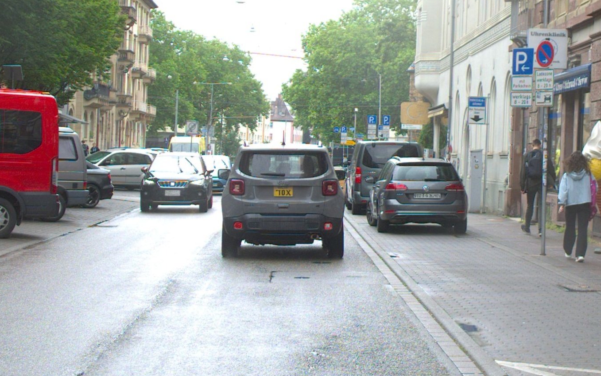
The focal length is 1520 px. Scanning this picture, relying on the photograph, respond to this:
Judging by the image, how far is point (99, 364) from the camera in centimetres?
1100

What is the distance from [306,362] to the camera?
1093cm

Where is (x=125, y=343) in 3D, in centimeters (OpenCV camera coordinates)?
(-139, 123, 1207)

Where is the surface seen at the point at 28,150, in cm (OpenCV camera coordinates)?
(-452, -61, 2519)

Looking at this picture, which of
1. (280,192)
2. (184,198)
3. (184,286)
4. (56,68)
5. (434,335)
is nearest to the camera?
(434,335)

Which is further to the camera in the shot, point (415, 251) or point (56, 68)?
point (56, 68)

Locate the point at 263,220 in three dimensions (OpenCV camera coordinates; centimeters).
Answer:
(-51, 45, 2126)

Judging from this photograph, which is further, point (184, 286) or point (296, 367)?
point (184, 286)

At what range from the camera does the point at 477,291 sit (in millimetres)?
16773

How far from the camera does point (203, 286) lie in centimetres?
1711

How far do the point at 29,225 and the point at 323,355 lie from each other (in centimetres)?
1489

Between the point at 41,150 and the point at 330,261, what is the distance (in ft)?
21.3

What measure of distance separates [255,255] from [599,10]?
9203mm

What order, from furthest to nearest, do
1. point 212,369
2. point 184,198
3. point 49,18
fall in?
point 49,18 → point 184,198 → point 212,369

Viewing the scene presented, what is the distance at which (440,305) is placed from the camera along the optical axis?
50.1 feet

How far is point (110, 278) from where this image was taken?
18.0 meters

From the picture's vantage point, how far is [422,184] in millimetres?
28680

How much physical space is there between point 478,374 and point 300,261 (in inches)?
418

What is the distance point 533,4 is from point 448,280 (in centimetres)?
1940

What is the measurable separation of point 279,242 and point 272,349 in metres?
10.2

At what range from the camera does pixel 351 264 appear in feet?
69.2

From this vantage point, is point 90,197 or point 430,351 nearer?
point 430,351

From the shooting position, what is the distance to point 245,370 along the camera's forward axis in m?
10.7
